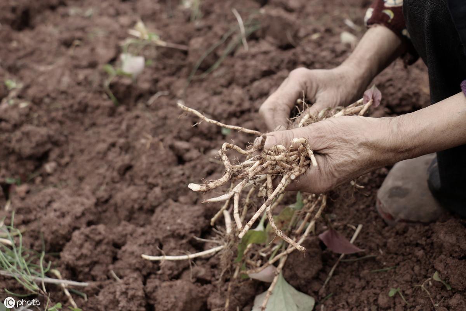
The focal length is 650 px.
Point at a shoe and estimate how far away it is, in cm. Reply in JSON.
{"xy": [408, 193], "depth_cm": 81.1}
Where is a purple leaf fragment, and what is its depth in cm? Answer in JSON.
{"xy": [338, 242], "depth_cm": 75.9}
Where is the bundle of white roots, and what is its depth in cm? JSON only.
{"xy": [267, 171], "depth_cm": 67.1}
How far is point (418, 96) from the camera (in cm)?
93.8
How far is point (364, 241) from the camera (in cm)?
80.6
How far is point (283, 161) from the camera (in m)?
0.663
